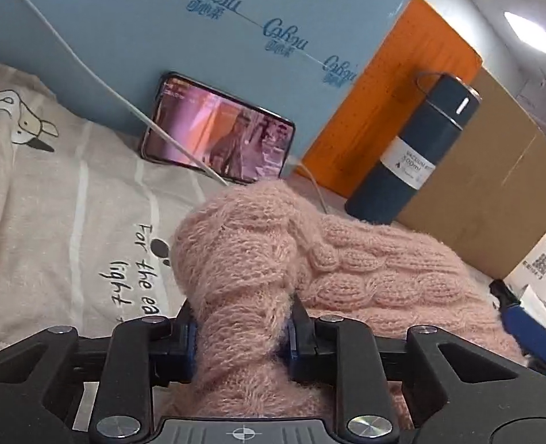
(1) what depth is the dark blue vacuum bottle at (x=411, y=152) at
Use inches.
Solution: ~20.1 inches
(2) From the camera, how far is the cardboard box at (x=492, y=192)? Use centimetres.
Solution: ~69.7 centimetres
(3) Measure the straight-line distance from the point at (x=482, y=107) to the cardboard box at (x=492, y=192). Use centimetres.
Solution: ~17.1 centimetres
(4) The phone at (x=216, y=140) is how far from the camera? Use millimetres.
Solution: ~381 millimetres
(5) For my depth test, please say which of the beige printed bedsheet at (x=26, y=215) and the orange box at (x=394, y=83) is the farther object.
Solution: The orange box
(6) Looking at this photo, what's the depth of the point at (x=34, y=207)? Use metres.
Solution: ~0.196 metres
